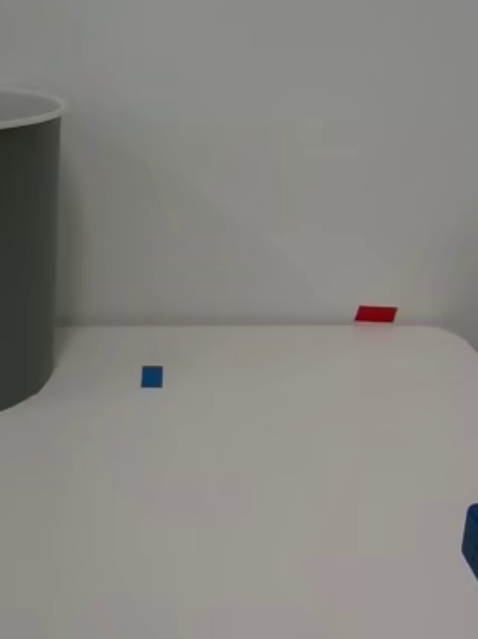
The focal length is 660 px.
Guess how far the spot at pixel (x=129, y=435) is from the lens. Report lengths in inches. 20.2 in.
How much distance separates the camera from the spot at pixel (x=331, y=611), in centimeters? 37.4 cm.
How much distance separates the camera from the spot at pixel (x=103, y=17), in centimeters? 56.1 cm.
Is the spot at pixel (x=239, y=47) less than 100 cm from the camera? Yes.
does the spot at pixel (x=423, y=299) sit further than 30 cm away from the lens Yes.
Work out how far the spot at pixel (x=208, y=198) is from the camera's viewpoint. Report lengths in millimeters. 643 mm.
